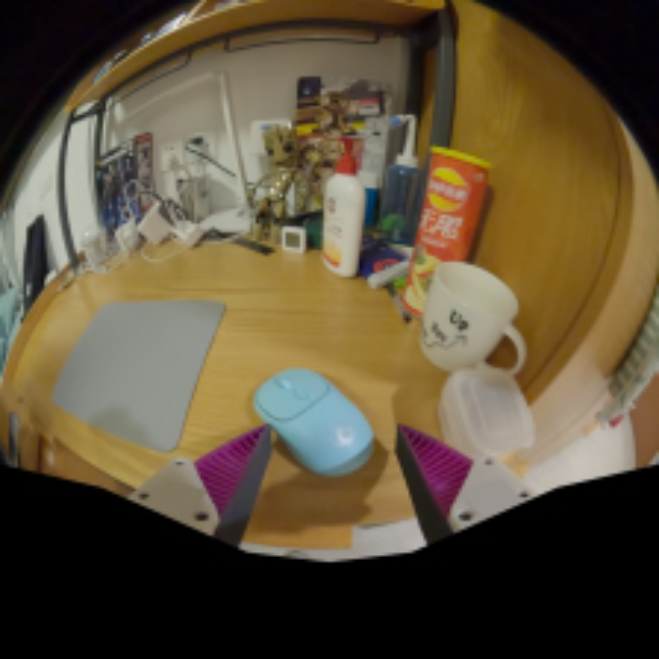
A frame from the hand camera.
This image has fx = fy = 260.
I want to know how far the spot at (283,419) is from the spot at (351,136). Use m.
0.519 metres.
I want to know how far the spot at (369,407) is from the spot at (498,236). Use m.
0.239 metres.
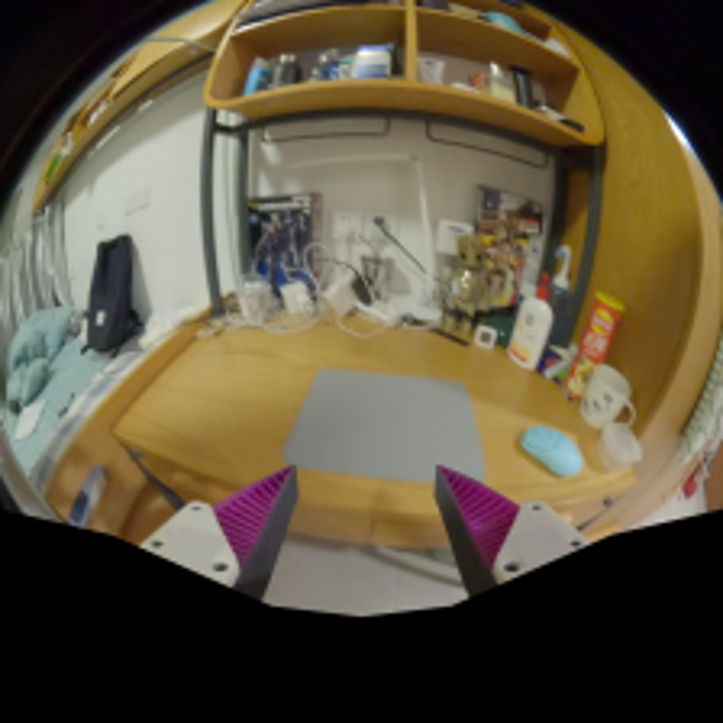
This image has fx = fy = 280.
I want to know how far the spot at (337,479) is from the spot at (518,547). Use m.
0.274 metres.
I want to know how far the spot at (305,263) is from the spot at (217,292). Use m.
0.232 metres.
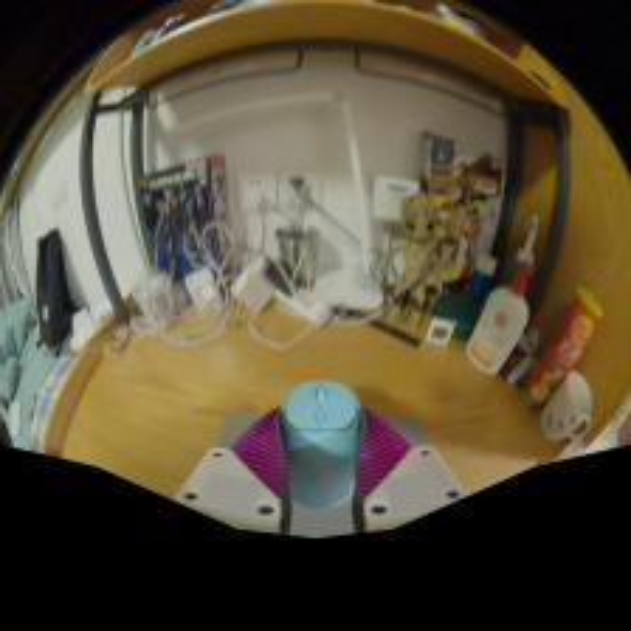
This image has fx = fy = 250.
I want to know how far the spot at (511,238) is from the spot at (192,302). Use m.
0.772 metres.
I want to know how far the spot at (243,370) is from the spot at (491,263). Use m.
0.517 metres.
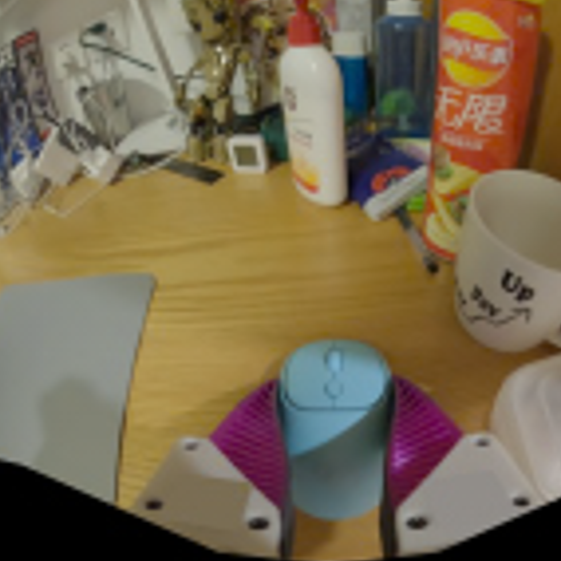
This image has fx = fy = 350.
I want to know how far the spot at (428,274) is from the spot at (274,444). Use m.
0.196 metres.
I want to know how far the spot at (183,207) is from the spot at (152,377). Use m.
0.202 metres.
